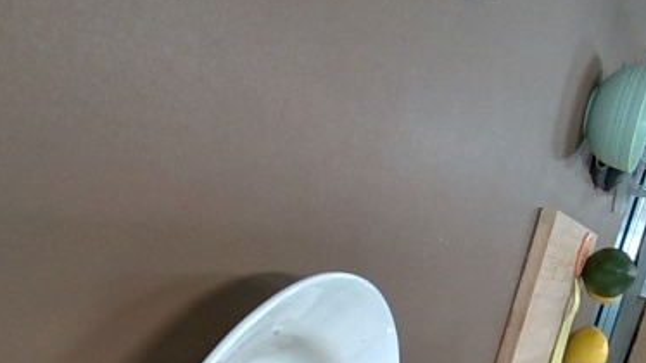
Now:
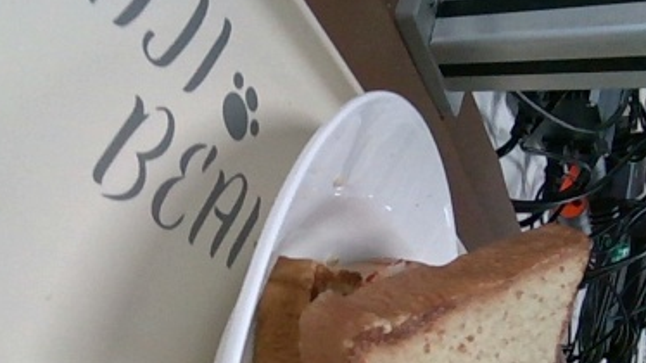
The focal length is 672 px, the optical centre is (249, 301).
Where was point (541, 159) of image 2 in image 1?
out of view
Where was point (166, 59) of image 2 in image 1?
out of view
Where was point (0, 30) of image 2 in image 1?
out of view
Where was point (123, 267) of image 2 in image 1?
out of view
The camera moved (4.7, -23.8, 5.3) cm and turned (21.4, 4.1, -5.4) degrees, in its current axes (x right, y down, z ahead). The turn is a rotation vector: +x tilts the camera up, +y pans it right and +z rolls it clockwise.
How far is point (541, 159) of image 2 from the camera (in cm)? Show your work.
Same point in image 1: out of view, so can't triangulate
Depth ≈ 53.3 cm
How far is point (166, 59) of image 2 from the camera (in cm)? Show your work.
Same point in image 1: out of view, so can't triangulate
Depth ≈ 17.1 cm
